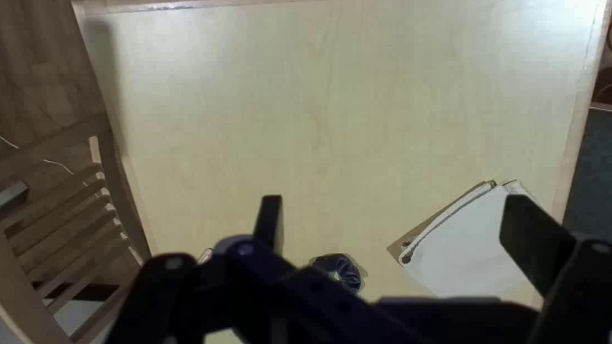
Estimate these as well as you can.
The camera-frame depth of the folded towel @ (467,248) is 68 centimeters.
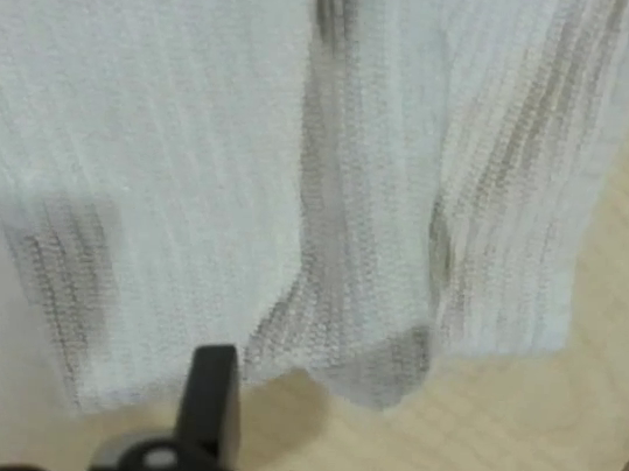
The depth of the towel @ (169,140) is 24 centimeters.
